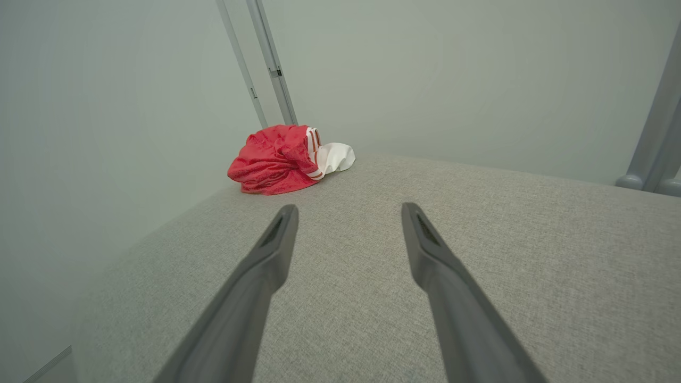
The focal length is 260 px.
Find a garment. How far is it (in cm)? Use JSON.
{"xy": [284, 160], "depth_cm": 42.1}
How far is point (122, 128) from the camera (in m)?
0.629
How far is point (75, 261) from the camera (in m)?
0.589
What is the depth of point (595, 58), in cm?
43.3
